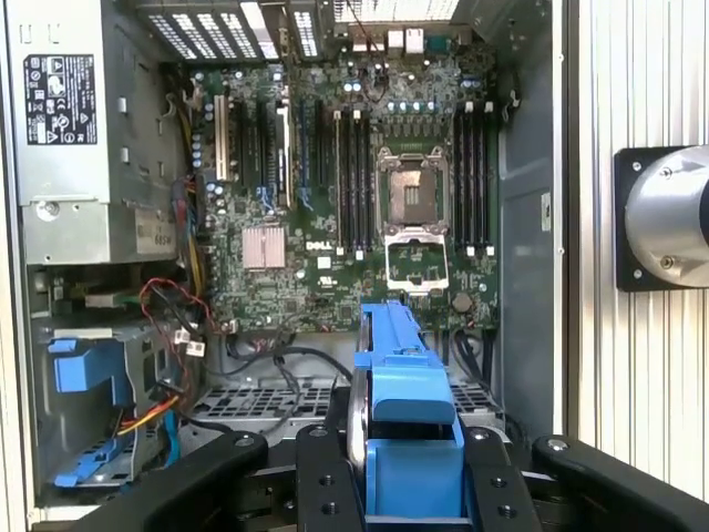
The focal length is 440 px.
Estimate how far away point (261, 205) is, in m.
0.465
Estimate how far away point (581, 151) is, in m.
0.328
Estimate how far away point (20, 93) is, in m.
0.313
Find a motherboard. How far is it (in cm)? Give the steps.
Pixel: (346, 171)
Edges: (204, 194), (497, 185)
Apparent size = sqrt((497 - 204)^2 + (194 - 185)^2) = 293 px
Real size: about 30.8 cm
Distance = focal length * real size / apparent size = 440 * 30.8 / 293 = 46.3 cm
